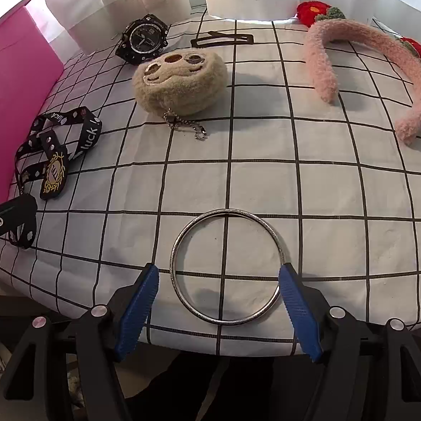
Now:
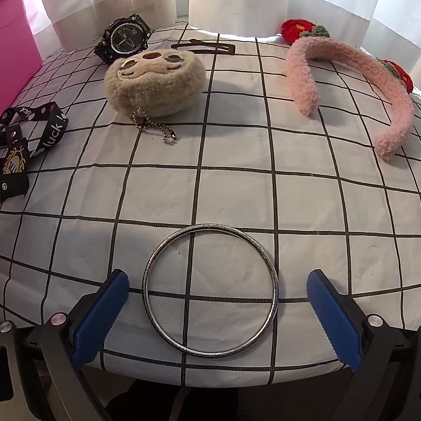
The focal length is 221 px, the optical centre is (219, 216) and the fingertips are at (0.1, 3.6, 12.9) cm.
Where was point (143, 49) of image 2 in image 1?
[163, 47]
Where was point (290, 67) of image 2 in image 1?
[308, 54]
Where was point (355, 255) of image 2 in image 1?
[373, 238]
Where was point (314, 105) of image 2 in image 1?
[334, 93]
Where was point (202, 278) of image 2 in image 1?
[236, 260]
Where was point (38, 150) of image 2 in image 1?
[76, 153]
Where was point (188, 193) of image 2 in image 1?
[220, 185]
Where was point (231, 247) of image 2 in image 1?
[260, 232]
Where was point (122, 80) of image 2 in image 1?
[148, 85]
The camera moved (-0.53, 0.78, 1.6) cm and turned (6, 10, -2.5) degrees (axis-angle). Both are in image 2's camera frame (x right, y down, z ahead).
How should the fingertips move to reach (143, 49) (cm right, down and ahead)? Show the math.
Same point in image 1: (163, 47)
Lens distortion: too large to triangulate
Depth ≈ 18.5 cm
Right of the camera ≈ -8.6 cm
Down from the camera ≈ -18.9 cm
From the fingertips = (right, down, depth) - fingertips = (-8.6, -18.9, 18.5) - (0.1, 3.6, 12.9) = (-8.7, -22.5, 5.6) cm
If I closed now, would that point be between the fingertips? no
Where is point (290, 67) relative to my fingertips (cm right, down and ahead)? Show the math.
Same point in image 1: (308, 54)
Lens distortion: too large to triangulate
Depth ≈ 15.5 cm
Right of the camera ≈ 6.3 cm
Down from the camera ≈ -13.2 cm
From the fingertips = (right, down, depth) - fingertips = (6.3, -13.2, 15.5) - (0.1, 3.6, 12.9) = (6.2, -16.8, 2.6) cm
If I closed now, would that point be between the fingertips? no
